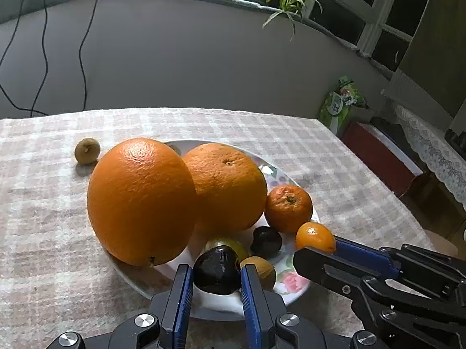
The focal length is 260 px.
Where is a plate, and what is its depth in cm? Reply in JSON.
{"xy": [149, 281], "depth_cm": 14.1}
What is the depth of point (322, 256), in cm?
13.1
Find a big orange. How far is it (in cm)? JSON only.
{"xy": [142, 194], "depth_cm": 11.6}
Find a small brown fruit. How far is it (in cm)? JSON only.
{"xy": [87, 151], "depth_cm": 22.3}
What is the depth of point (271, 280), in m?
0.147
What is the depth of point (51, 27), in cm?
34.6
